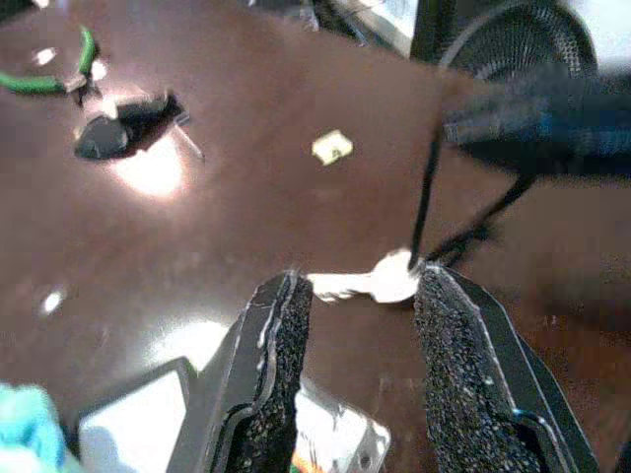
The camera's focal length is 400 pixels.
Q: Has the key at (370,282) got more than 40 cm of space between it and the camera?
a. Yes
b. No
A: b
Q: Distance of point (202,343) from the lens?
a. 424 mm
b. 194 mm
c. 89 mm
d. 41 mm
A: b
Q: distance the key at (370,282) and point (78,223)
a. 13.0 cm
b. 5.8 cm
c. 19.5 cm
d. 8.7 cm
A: c
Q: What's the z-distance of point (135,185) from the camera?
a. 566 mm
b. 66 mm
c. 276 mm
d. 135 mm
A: c
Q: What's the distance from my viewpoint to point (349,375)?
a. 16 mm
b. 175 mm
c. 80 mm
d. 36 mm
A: b
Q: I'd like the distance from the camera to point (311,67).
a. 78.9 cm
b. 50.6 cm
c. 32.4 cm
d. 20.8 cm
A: c
